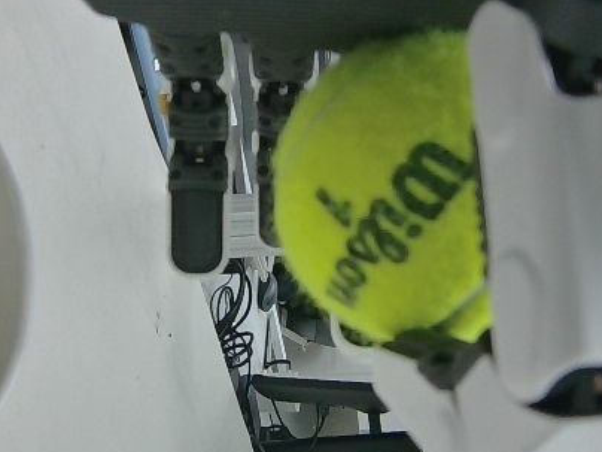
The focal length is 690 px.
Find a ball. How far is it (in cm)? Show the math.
Location: (382, 187)
Endpoints: (364, 45), (390, 341)
Apparent size = √((390 − 364)² + (341 − 45)²) = 297 px
Physical size ≈ 5.1 cm
Depth = focal length × physical size ÷ apparent size = 690 × 5.1 ÷ 297 = 11.8 cm
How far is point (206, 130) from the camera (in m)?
0.178
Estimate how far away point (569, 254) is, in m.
0.076
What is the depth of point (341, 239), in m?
0.118
